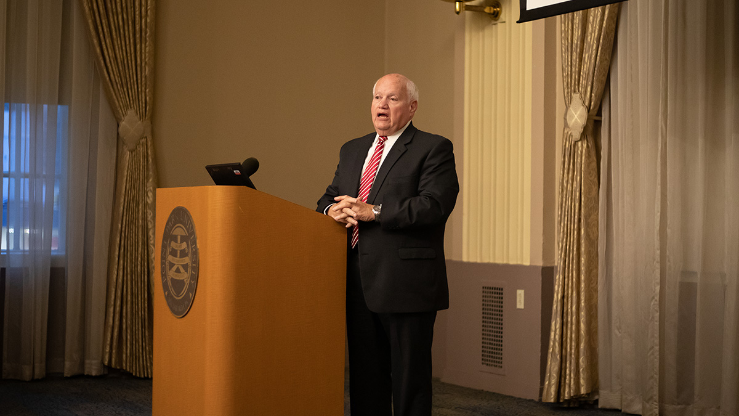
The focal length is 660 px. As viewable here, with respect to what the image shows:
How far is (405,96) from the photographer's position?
7.79ft

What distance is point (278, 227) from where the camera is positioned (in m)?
2.02

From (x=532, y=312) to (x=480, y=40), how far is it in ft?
5.78

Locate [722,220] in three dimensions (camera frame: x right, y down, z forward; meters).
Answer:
(1.72, 0.06, 3.21)

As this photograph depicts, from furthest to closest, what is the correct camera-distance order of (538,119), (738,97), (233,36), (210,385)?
(233,36) > (538,119) > (738,97) > (210,385)

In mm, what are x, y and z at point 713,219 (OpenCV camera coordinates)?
(1682, 54, 3236)

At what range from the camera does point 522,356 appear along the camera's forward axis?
3.88m

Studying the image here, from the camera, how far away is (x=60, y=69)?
4160 mm

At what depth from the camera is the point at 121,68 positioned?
166 inches

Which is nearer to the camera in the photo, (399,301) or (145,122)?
(399,301)

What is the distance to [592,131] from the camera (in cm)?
379

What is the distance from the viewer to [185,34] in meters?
4.46

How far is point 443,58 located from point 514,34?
68 centimetres

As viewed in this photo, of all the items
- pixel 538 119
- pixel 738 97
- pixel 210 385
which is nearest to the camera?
pixel 210 385

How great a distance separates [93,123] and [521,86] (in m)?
2.70

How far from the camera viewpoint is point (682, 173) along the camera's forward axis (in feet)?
10.8

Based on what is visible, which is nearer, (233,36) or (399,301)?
(399,301)

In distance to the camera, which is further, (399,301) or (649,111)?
(649,111)

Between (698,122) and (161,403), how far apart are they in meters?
2.75

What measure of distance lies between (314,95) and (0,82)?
6.66ft

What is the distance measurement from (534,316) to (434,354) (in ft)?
3.11

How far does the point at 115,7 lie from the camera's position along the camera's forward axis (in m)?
4.21

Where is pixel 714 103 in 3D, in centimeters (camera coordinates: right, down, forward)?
(168, -51, 322)
